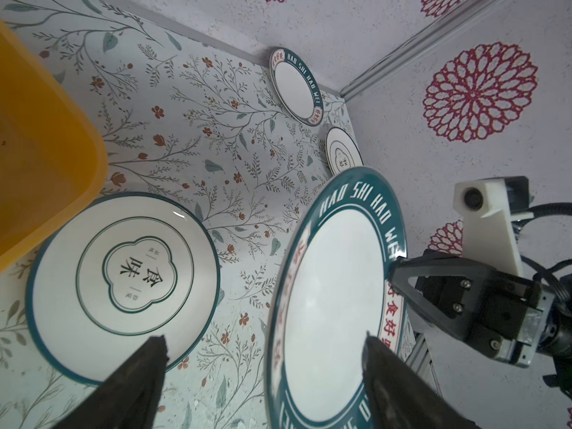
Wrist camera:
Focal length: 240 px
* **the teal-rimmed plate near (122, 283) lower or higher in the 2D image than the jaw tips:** higher
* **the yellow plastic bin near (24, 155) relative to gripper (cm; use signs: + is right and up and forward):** [-22, +3, +16]
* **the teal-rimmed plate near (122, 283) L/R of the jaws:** left
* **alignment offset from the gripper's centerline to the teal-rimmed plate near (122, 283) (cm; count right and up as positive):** [-14, -9]
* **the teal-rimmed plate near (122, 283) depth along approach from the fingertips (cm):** 13
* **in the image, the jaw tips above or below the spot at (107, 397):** above
